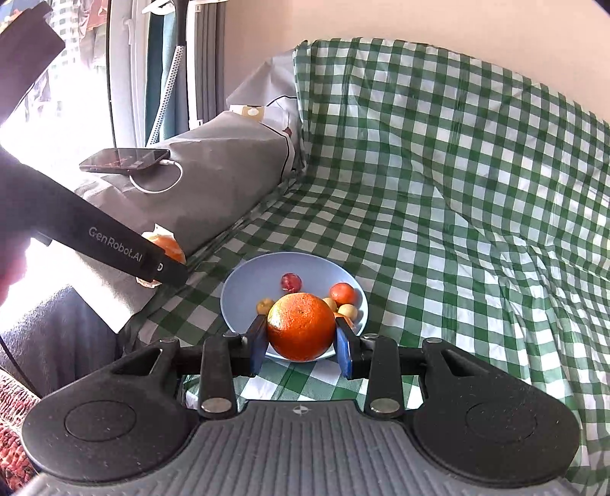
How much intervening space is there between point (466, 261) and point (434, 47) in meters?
0.553

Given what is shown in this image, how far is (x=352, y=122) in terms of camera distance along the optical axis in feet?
2.159

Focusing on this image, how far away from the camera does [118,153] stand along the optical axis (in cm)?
37.6

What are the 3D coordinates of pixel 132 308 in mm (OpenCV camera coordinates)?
(-207, 65, 299)

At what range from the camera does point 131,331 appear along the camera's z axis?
32.0 cm

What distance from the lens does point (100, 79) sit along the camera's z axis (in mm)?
743

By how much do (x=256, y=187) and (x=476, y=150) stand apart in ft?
1.759

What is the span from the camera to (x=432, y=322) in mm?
388

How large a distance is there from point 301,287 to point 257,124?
15.24 inches

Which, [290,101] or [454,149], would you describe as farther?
[290,101]

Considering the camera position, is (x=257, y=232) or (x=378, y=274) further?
(x=257, y=232)

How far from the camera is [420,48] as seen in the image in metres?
0.538

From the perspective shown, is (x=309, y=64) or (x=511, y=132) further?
(x=309, y=64)

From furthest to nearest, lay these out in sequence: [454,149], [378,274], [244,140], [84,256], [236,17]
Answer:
[236,17], [454,149], [244,140], [378,274], [84,256]

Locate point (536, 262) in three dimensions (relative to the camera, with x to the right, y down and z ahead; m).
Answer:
(0.536, 0.015, 0.490)

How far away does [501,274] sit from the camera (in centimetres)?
47.7

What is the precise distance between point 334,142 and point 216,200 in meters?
0.387

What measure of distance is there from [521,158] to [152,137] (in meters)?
1.019

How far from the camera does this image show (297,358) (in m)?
0.127

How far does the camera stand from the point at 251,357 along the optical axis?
0.095 m

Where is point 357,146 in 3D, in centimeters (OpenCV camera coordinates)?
(14.0, -27.4, 67.1)

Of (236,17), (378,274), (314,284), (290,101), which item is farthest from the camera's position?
(236,17)

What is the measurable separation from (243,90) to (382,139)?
433 mm
